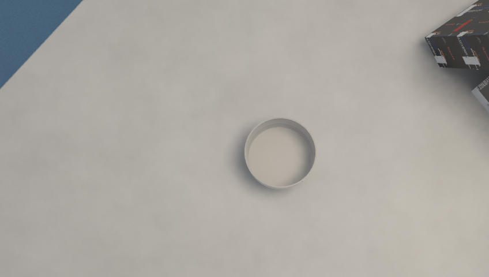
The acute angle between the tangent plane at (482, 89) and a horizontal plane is 90 deg.
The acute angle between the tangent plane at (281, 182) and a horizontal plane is 0 deg.
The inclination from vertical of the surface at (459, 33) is 26 deg.
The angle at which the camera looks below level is 77 deg.
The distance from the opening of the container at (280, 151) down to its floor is 2.5 cm.
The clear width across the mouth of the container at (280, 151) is 6.5 cm.
